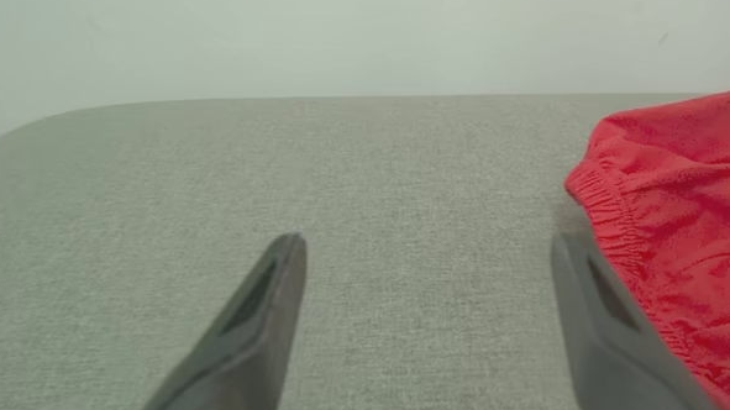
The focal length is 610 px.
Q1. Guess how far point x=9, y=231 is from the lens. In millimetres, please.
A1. Roughly 348 millimetres from the viewpoint.

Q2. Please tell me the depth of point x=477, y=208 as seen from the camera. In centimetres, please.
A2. That's 31.8 centimetres.

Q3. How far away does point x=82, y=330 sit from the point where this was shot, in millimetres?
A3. Close to 269 millimetres.

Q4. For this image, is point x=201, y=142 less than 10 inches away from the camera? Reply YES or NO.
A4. NO

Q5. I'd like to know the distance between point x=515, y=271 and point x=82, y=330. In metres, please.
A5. It's about 0.195 metres.

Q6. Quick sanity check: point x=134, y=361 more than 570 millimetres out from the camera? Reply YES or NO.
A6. NO

